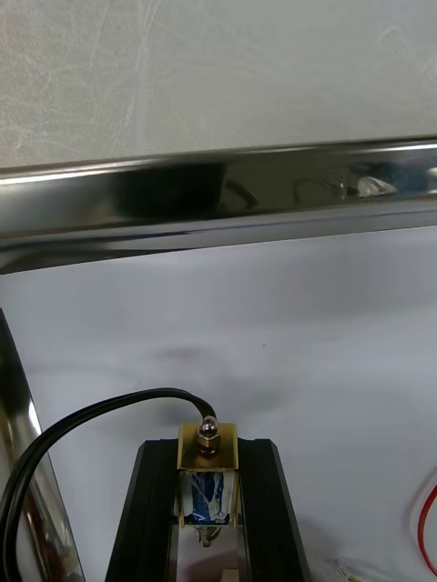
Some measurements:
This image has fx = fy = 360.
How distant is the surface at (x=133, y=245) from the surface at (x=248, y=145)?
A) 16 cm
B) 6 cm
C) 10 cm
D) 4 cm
D)
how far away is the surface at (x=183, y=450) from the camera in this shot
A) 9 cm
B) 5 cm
A)
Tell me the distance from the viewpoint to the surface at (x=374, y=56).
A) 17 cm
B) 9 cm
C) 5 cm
B)
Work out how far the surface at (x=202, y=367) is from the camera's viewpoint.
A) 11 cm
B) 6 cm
A)
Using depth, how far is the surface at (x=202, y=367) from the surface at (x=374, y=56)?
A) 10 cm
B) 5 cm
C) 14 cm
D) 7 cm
A)
